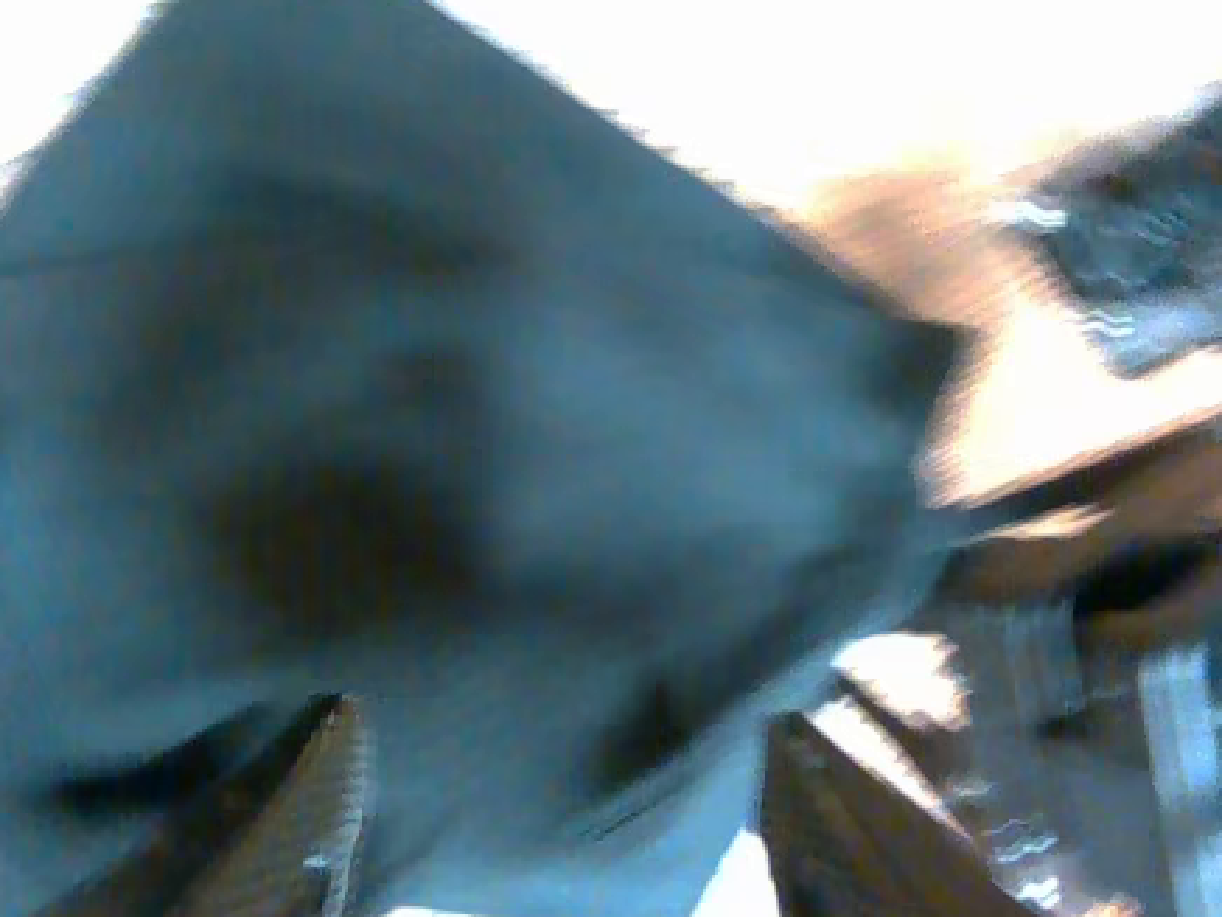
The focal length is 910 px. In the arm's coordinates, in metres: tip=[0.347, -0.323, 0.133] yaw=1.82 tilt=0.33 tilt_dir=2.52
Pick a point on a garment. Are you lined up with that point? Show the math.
Garment: pixel (376, 408)
Where the gripper would land: (427, 429)
Gap right in the picture ~ -0.012 m
Gap up in the picture ~ 0.006 m
Picture right, in the arm's axes = (cos(yaw), sin(yaw)) = (cos(1.82), sin(1.82)) = (-0.247, 0.969)
Picture up, in the arm's axes = (-sin(yaw), cos(yaw)) = (-0.969, -0.247)
Move = gap right * picture right + gap up * picture up = -0.012 * (-0.247, 0.969) + 0.006 * (-0.969, -0.247) = (-0.003, -0.013) m
Goal = tip + move = (0.347, -0.323) + (-0.003, -0.013) = (0.344, -0.336) m
Distance to move = sqrt((-0.003)**2 + (-0.013)**2) = 0.013 m
Lined up (within 0.02 m)? 0.013 < 0.02, so yes
